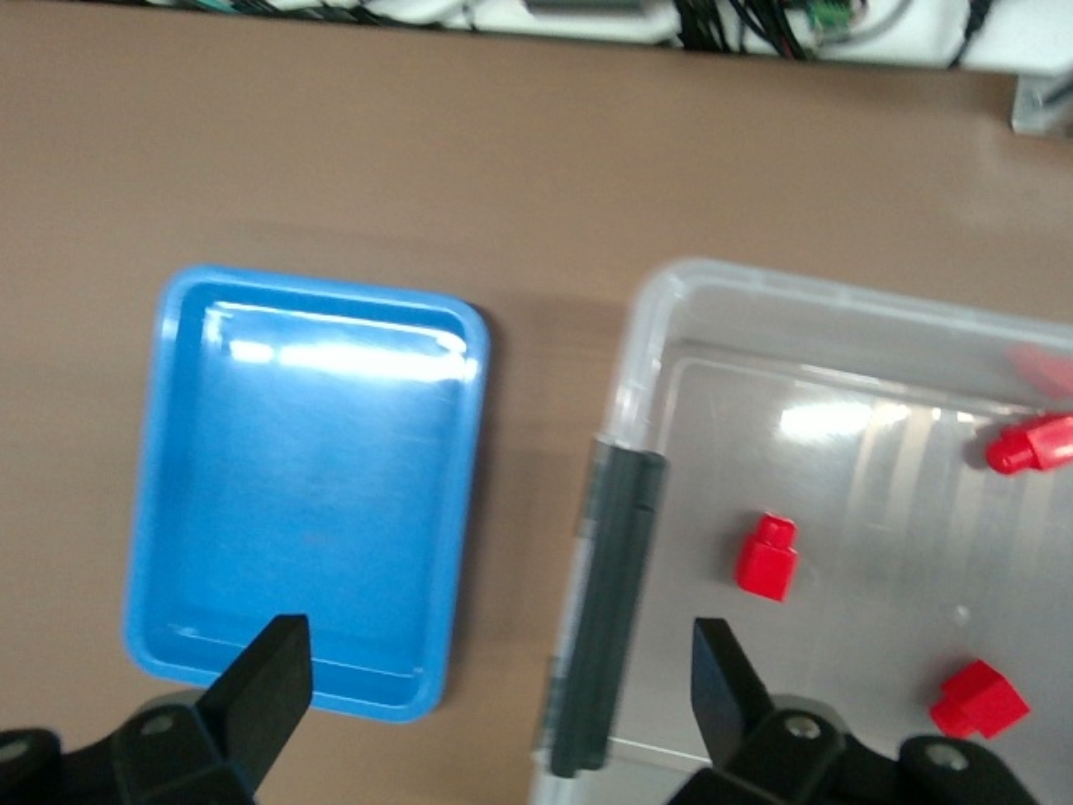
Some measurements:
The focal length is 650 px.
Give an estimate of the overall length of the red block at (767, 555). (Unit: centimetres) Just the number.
5.9

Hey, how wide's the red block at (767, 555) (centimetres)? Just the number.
4.0

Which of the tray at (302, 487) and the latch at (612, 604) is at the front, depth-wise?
latch

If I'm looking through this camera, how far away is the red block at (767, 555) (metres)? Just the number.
0.463

